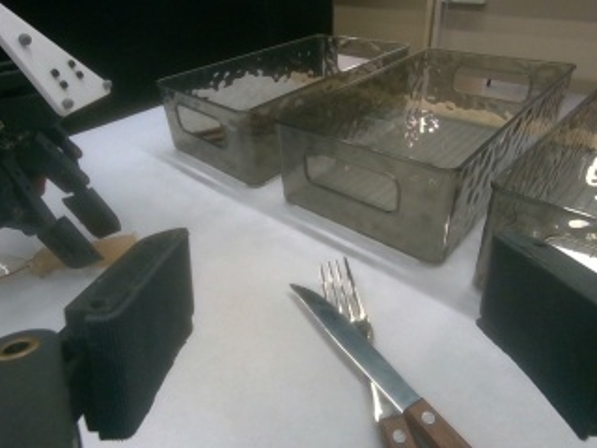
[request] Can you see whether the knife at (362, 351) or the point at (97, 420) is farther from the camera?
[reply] knife at (362, 351)
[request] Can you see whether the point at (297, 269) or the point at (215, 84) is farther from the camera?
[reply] point at (215, 84)
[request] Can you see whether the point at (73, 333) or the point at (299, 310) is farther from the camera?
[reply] point at (299, 310)
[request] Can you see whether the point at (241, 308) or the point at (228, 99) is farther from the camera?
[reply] point at (228, 99)
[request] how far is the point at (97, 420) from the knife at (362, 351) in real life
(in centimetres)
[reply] 17.4
